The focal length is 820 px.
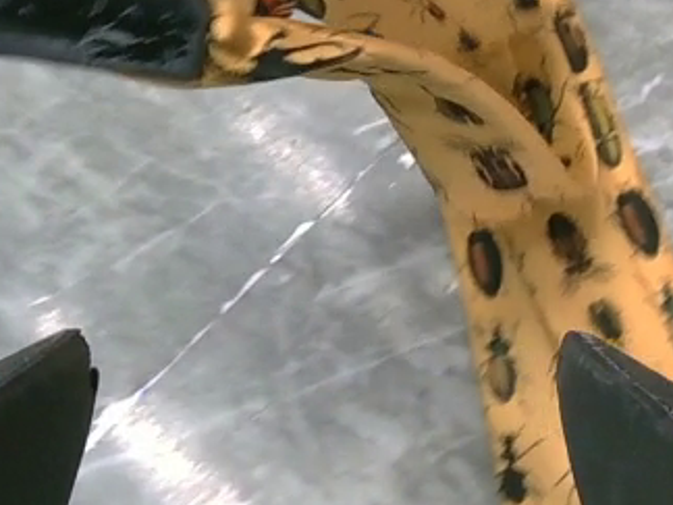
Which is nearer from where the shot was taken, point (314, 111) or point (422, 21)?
point (422, 21)

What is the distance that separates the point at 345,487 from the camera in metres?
0.269

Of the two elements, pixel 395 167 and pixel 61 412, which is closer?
pixel 61 412

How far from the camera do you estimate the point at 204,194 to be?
0.308 meters

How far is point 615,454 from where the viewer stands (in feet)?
0.387

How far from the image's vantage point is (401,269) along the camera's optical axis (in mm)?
285

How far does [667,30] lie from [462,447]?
165mm

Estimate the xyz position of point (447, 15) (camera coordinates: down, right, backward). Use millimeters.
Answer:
(-54, 25, -186)

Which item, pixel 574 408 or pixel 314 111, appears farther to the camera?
pixel 314 111

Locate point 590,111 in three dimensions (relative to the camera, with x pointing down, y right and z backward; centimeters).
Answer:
(-4.9, 8.8, -28.1)

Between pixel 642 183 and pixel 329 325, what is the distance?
0.117 m

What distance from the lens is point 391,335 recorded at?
280mm

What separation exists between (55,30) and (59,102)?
244 mm

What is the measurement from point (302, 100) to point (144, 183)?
68 mm

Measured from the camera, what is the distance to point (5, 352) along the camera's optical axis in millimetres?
307

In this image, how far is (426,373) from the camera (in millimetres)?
274

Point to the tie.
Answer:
[553,204]

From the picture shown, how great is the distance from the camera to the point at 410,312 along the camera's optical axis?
0.921 feet
